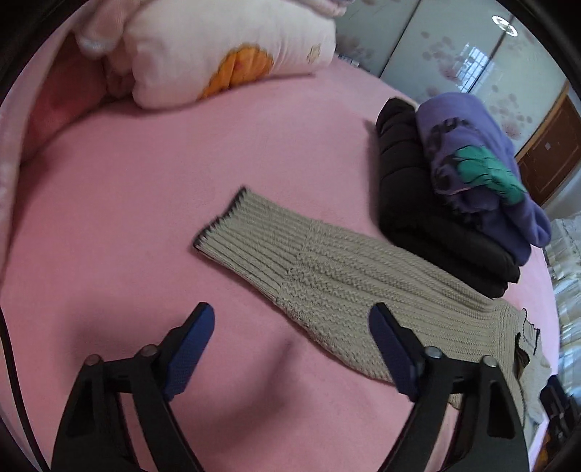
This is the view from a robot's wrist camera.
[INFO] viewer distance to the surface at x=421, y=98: 1.34m
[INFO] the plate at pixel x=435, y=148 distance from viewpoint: not in this picture
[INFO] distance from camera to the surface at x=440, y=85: 1.16m
